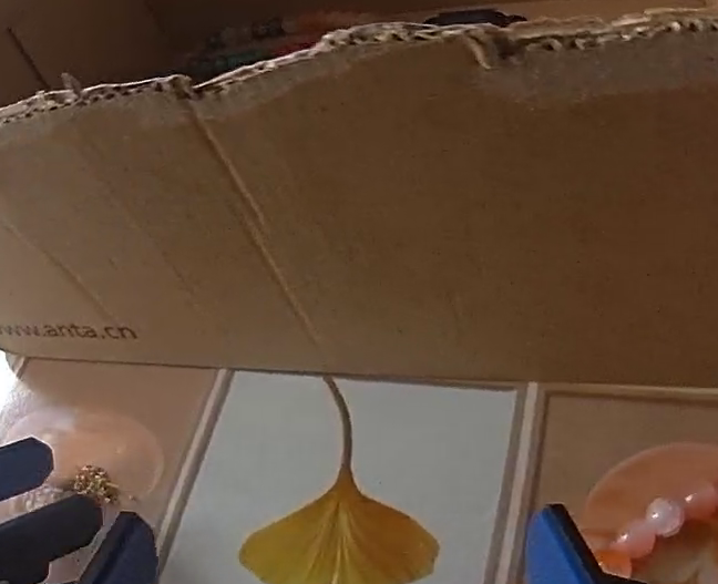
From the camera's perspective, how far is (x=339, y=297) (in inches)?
6.43

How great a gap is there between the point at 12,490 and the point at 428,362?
132 mm

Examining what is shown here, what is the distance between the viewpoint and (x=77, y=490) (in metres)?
0.20

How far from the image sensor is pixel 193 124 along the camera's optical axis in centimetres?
12.4

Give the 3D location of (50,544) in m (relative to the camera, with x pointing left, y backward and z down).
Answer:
(0.082, -0.157, 0.065)

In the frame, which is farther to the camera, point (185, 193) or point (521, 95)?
point (185, 193)

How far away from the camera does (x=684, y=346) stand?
0.15m

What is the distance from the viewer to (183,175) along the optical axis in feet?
0.45

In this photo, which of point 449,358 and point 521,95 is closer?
point 521,95

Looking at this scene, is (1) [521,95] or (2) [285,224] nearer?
(1) [521,95]

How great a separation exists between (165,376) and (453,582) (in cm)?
11.6

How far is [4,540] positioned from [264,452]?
7.7cm

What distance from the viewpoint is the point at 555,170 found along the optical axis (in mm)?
116

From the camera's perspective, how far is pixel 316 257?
152 mm

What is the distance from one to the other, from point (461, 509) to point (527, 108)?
0.330 ft

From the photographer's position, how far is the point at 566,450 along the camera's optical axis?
0.537 feet

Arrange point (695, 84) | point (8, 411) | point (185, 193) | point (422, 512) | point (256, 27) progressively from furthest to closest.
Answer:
point (256, 27) > point (8, 411) > point (422, 512) > point (185, 193) > point (695, 84)

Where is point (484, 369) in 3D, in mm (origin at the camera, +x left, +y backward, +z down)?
(-33, -177, 20)

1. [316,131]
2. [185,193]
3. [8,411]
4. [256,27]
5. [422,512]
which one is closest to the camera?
[316,131]

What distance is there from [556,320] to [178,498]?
11.6cm

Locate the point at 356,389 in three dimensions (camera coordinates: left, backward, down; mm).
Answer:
(1, -193, 28)

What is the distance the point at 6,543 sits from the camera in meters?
0.15

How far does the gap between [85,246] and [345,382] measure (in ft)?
0.27
